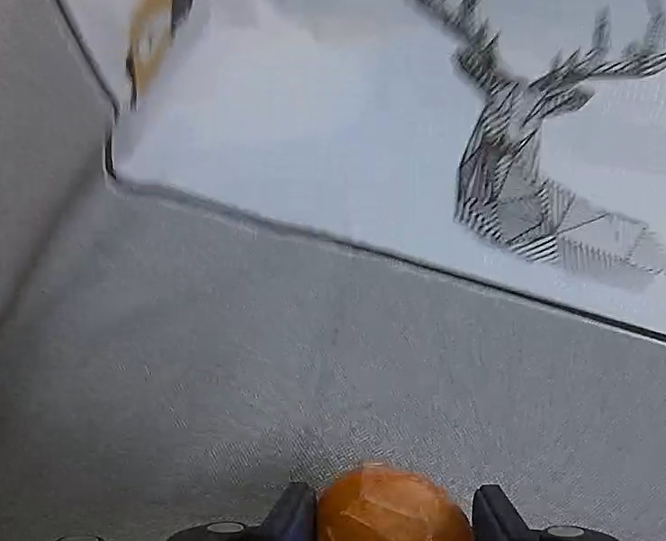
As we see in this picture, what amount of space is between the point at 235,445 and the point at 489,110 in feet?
0.761

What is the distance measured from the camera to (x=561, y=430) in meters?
0.264

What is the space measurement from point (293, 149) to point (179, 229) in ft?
0.255

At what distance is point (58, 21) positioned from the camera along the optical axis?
8.19 inches

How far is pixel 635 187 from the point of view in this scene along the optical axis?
14.15 inches

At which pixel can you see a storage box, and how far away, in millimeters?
(509, 367), 280 millimeters

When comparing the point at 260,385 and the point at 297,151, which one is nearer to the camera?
the point at 260,385

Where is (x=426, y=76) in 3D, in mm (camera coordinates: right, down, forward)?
(51, -110, 367)

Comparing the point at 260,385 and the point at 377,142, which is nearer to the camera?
the point at 260,385

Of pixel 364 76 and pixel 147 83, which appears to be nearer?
pixel 147 83

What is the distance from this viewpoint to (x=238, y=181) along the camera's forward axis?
1.052 feet

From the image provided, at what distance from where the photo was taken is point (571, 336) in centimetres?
29.8

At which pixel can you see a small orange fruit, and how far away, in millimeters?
(394, 538), 130 millimeters

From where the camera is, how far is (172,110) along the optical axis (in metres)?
0.327

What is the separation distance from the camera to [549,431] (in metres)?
0.262

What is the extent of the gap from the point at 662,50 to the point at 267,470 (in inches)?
12.48

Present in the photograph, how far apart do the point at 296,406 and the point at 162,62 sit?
17.4cm

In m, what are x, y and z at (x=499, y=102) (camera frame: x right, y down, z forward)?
(0.091, -0.096, 0.360)

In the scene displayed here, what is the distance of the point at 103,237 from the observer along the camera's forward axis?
0.932ft
